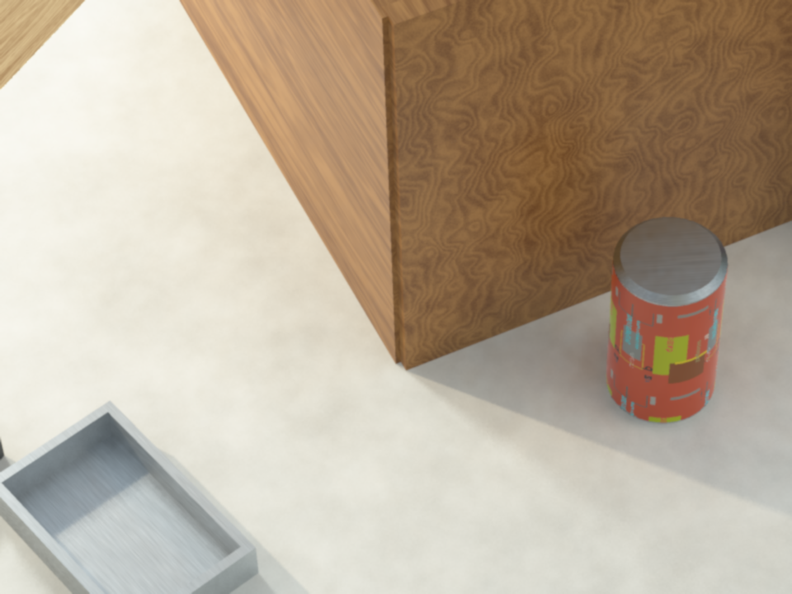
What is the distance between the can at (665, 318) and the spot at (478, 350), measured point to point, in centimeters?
As the crow flies, the can at (665, 318) to the spot at (478, 350) is 16cm.
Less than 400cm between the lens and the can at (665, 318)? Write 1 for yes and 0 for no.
1
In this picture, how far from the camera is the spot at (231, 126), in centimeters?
The camera is separated from the spot at (231, 126) by 183cm.
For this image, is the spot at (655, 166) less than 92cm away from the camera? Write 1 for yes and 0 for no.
0
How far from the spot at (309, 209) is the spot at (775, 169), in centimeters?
A string stretched from the spot at (775, 169) to the spot at (309, 209) would measure 30cm.
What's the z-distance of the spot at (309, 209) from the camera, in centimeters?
Looking through the camera, the spot at (309, 209) is about 176cm away.
